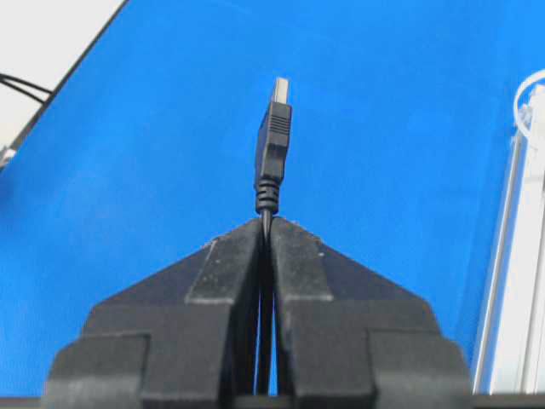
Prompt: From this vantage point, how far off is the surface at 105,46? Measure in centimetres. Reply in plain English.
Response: Estimated at 35.8 centimeters.

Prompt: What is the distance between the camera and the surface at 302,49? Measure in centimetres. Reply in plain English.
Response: Maybe 36.5 centimeters.

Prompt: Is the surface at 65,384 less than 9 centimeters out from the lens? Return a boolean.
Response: true

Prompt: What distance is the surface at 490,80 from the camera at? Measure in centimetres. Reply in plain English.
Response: Depth: 36.0 centimeters.

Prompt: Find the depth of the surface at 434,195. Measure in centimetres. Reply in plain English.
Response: 31.4 centimeters, roughly.

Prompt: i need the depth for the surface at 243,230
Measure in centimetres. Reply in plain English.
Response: 13.8 centimeters, roughly.

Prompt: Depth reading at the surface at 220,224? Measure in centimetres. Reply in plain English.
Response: 29.7 centimeters from the camera.

